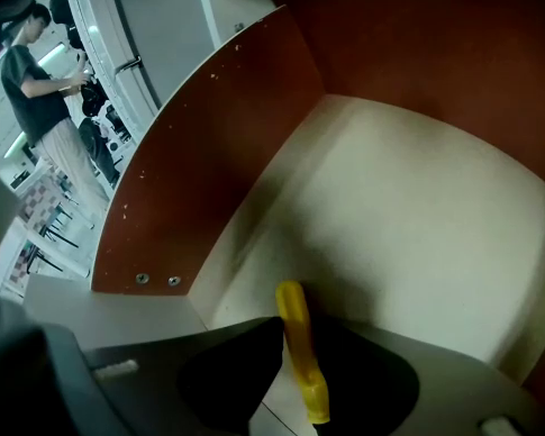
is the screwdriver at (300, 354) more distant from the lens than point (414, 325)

yes

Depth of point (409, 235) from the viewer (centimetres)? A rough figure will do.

8

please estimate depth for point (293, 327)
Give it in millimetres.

95

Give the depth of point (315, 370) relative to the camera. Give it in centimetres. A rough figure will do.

8

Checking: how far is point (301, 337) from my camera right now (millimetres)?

92

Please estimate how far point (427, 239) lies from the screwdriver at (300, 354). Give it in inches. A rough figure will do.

4

